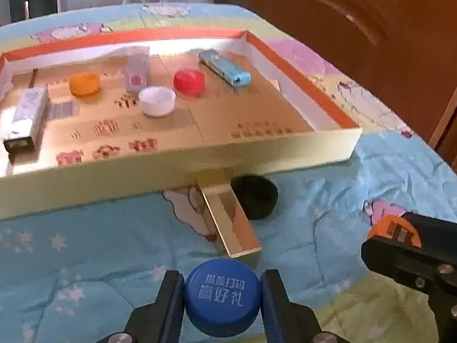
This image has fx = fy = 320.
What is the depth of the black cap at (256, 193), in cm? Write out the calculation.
Physical size ≈ 3.1 cm
Endpoints: (246, 174), (269, 216)
Size in the image = √((269 - 246)² + (216 - 174)²) = 48 px
Depth = focal length · physical size / size in the image = 320 · 3.1 / 48 = 20.7 cm
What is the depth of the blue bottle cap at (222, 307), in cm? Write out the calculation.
Physical size ≈ 3.0 cm
Endpoints: (222, 258), (222, 338)
Size in the image = 338 - 258 = 80 px
Depth = focal length · physical size / size in the image = 320 · 3.0 / 80 = 12.0 cm
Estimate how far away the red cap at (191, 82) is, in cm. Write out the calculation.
Physical size ≈ 3.1 cm
Endpoints: (172, 82), (205, 82)
Size in the image = 205 - 172 = 33 px
Depth = focal length · physical size / size in the image = 320 · 3.1 / 33 = 30.1 cm
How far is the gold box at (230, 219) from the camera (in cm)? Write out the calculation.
Physical size ≈ 2.1 cm
Endpoints: (208, 231), (244, 213)
Size in the image = √((244 - 208)² + (231 - 213)²) = 40 px
Depth = focal length · physical size / size in the image = 320 · 2.1 / 40 = 16.8 cm
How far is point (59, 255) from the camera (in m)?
0.157
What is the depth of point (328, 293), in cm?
16.2
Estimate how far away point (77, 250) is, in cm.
16.1
